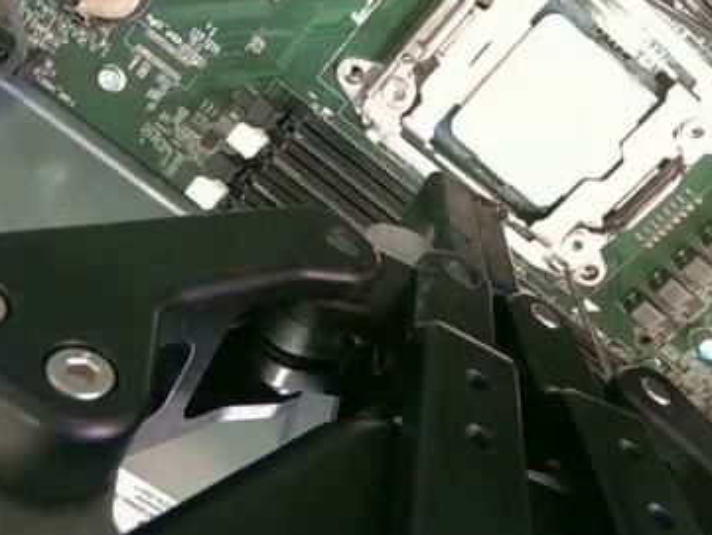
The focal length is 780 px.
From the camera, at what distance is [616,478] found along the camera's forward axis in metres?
0.088

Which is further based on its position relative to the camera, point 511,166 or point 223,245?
point 511,166

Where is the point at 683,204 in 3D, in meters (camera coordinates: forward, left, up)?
(0.228, -0.098, 0.019)

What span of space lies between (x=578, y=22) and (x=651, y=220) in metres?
0.065

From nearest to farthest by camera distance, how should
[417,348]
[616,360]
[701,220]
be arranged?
1. [417,348]
2. [701,220]
3. [616,360]

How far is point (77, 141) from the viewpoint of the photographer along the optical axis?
0.231 metres

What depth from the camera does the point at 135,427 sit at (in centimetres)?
7.4

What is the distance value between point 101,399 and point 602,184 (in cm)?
17.9

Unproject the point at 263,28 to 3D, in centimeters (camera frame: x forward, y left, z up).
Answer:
(21.8, 2.6, 6.6)

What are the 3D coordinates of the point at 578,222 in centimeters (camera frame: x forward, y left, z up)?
(23.1, -6.7, 1.4)

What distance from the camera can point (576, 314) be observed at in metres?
0.249

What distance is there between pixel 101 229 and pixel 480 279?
6.2 cm

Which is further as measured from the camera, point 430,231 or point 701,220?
point 701,220

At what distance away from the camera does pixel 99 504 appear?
7.5 centimetres

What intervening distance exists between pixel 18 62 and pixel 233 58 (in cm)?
5.7

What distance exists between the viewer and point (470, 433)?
86mm

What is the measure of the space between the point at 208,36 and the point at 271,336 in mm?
135

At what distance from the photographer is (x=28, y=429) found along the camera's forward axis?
2.71 inches

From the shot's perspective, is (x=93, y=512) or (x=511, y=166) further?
(x=511, y=166)

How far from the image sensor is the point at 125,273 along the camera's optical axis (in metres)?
0.089

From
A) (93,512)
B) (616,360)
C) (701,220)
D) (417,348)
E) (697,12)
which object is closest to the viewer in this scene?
(93,512)

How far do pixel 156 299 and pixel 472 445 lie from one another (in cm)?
3.8

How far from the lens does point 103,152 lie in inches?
9.23
